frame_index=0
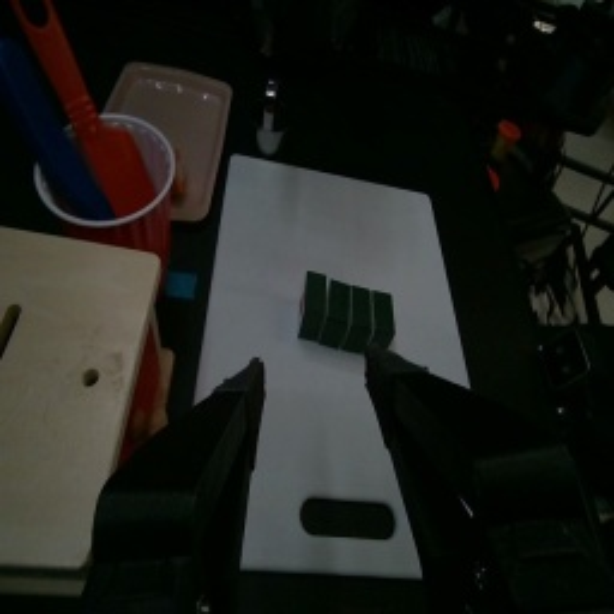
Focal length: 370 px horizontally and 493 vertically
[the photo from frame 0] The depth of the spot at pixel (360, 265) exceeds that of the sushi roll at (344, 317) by 8.7 cm.
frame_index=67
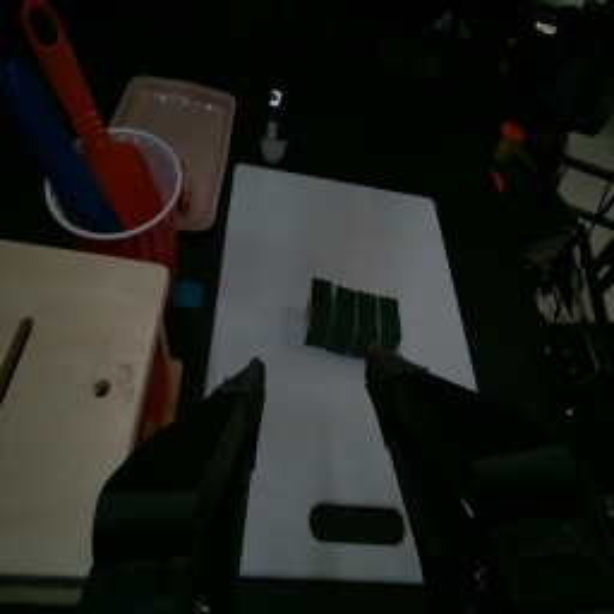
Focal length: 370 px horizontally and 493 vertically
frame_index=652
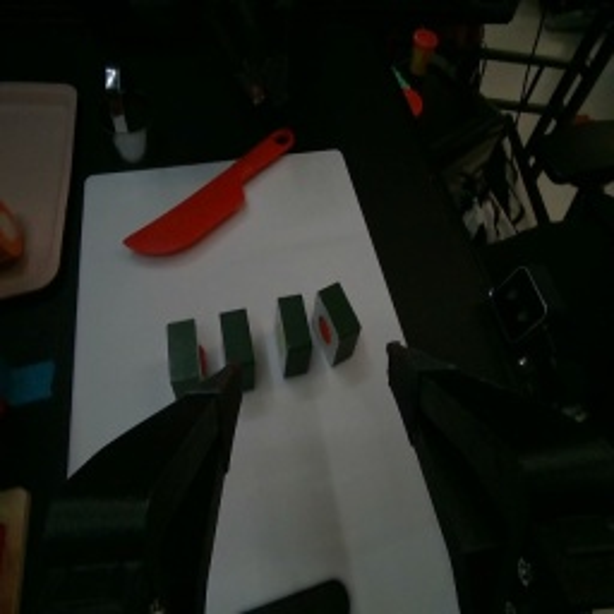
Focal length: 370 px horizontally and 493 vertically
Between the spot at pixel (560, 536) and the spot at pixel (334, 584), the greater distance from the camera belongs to the spot at pixel (334, 584).
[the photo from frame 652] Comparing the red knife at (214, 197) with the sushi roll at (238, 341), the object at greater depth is the red knife.
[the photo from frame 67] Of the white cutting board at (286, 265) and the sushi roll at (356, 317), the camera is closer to the sushi roll.
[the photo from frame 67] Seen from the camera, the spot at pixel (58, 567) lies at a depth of 17.1 cm.
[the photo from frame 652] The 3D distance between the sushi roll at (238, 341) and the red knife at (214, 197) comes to 15.0 cm.
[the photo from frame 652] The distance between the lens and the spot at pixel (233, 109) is 45.0 cm.
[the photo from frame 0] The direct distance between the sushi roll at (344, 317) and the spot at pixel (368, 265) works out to 10.7 cm.
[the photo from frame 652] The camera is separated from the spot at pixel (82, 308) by 31.1 cm.
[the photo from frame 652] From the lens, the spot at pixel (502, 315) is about 35.2 cm away.
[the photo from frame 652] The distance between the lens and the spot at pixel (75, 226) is 34.7 cm.
